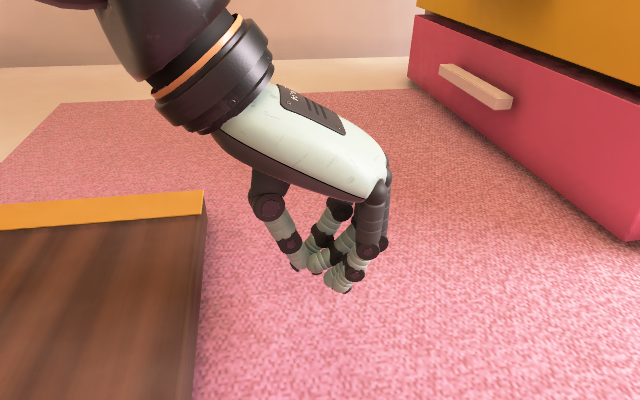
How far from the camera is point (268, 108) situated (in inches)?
7.93

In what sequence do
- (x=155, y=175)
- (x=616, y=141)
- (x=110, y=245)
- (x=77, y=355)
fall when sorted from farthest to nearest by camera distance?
(x=155, y=175), (x=616, y=141), (x=110, y=245), (x=77, y=355)

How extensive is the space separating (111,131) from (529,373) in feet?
2.09

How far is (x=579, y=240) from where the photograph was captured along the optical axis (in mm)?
430

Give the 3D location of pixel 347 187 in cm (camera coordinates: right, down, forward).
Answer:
(1.4, -0.6, 21.3)

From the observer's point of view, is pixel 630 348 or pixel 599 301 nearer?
pixel 630 348

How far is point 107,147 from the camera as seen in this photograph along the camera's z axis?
1.962 ft

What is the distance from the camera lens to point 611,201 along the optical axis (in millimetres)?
430

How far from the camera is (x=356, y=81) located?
36.45 inches

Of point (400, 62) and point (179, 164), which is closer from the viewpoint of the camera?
point (179, 164)

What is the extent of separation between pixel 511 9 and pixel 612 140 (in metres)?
0.24

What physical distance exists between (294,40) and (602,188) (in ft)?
3.01

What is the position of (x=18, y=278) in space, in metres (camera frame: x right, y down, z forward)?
(-0.233, 0.061, 0.318)

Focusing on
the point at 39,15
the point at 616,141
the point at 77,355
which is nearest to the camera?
the point at 77,355

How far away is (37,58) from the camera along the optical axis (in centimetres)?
106.0

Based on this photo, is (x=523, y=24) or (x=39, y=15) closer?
(x=523, y=24)

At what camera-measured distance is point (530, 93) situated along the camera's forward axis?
1.759ft

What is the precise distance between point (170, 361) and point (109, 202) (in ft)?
0.69

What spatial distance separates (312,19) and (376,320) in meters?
1.00

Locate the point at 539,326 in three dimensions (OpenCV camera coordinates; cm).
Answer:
(17.7, 10.2, 33.2)

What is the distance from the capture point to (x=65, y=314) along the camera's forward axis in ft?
0.95

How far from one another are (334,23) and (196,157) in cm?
75.3

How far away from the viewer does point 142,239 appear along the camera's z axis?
0.36 m
